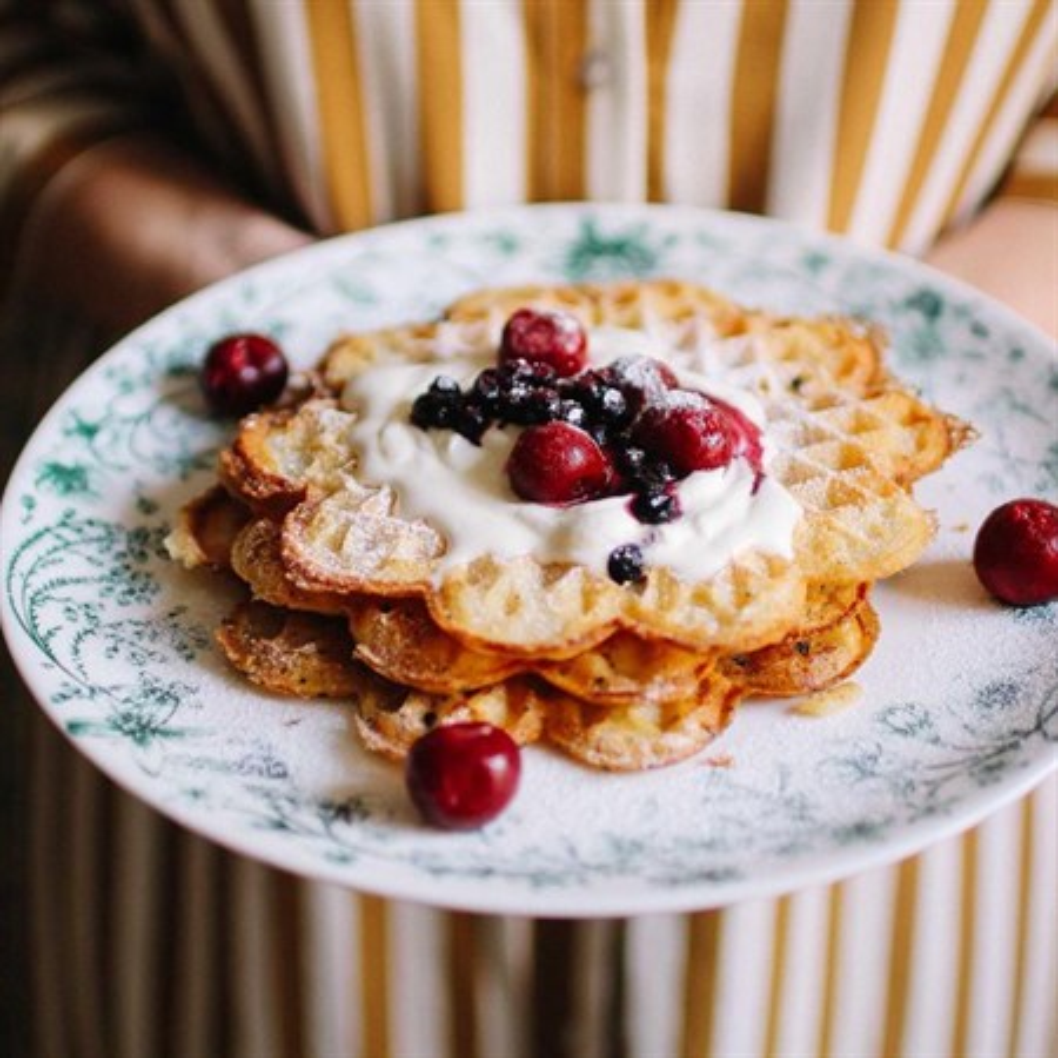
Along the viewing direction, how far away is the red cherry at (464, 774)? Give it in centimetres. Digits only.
44.5
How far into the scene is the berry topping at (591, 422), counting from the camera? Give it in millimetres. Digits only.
504
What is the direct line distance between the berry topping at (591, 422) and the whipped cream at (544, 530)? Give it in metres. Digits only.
0.031
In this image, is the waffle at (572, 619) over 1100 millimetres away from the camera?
no
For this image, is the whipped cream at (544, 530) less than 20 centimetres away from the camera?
no
